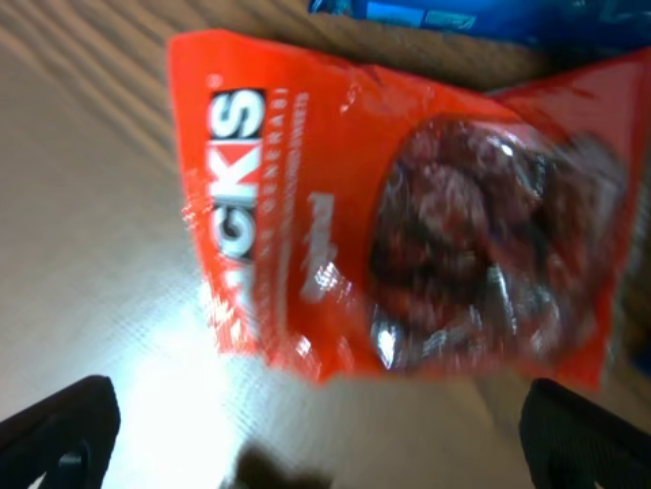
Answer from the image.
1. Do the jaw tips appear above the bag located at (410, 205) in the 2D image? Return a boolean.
False.
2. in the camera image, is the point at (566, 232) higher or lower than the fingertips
In the camera image, the point at (566, 232) appears higher than the fingertips.
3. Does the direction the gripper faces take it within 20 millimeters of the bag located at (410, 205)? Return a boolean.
False
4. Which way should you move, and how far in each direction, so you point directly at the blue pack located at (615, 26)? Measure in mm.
90 millimeters to the right and 74 millimeters up should do it.
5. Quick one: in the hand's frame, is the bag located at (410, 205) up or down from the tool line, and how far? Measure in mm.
The up/down move of the end effector in its own frame that lines it up with the bag located at (410, 205) is 28 millimeters up.
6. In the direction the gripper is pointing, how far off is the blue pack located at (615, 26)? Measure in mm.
Still 75 millimeters.
